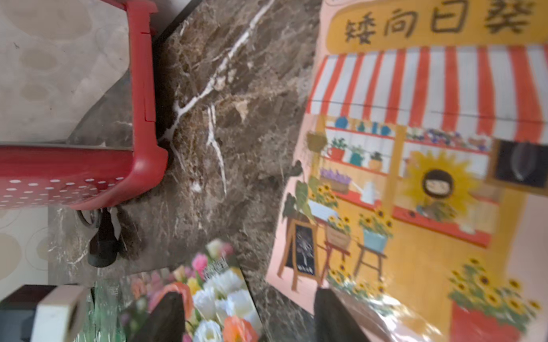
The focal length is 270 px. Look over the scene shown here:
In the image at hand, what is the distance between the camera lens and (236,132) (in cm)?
19.9

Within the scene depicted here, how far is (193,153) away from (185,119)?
33 mm

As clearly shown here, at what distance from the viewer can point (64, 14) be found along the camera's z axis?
7.62 inches

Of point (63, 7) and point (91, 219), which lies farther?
point (91, 219)

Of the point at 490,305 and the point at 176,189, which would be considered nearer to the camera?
the point at 490,305

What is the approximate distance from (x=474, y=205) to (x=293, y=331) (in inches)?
4.49

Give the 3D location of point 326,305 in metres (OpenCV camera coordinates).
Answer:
(0.016, 0.039, 0.089)

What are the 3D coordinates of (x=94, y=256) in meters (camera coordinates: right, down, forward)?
(-0.214, 0.094, 0.306)

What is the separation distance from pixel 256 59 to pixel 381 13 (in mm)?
85

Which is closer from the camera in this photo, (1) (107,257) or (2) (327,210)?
(2) (327,210)

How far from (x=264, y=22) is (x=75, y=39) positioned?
15.6 cm

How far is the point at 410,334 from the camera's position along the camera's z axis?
0.129m

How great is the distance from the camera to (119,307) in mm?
329

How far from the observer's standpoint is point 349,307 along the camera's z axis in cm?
14.5

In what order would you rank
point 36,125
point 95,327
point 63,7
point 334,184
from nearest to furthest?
point 334,184 < point 36,125 < point 63,7 < point 95,327

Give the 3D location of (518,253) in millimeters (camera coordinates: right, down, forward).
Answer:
(84, 26, 105)

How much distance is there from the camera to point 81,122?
7.64 inches

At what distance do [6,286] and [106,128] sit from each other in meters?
0.700

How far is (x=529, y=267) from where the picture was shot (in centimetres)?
10.4

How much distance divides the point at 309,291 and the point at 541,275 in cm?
9.5

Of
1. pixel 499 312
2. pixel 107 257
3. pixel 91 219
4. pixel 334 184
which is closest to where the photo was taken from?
pixel 499 312

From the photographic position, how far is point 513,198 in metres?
0.105

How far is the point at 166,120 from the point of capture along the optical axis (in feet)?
0.863
